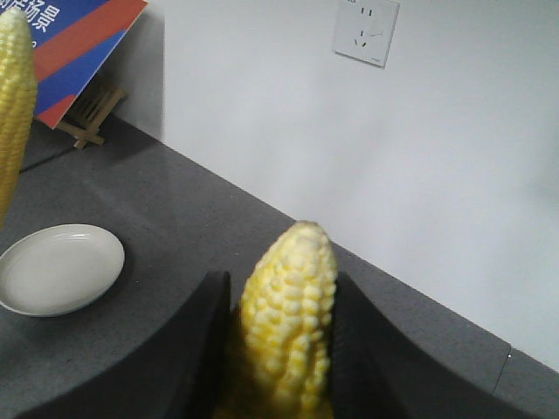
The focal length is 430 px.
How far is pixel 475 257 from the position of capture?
64.5cm

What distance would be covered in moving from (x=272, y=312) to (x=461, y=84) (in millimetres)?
563

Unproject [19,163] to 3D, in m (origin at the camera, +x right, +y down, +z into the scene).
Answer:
(-0.147, -0.018, 0.243)

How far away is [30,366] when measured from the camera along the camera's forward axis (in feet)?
1.837

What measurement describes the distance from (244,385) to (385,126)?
60.5 centimetres

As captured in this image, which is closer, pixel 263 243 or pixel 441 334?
pixel 441 334

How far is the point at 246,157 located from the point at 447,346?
49.7 cm

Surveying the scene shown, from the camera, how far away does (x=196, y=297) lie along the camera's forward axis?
9.4 cm

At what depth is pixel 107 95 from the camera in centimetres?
103.7

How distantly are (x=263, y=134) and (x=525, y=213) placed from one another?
1.505 ft

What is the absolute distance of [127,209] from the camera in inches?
32.92

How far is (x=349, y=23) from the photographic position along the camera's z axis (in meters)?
0.640

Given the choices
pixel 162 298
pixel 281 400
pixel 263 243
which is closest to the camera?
pixel 281 400

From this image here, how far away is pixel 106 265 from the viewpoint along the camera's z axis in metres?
0.700

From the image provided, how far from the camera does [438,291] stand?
0.708m

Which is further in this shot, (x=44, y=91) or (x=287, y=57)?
(x=44, y=91)

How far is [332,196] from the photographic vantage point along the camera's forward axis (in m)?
0.774

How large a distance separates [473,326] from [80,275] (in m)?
0.619

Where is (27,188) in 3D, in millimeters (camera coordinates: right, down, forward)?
(-504, -15, 859)

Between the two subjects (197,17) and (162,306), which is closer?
(162,306)

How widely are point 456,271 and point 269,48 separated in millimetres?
480

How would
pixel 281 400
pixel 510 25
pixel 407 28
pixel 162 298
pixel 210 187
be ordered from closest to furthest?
pixel 281 400
pixel 510 25
pixel 407 28
pixel 162 298
pixel 210 187

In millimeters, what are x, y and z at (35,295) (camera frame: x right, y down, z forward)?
(-365, 147, 642)
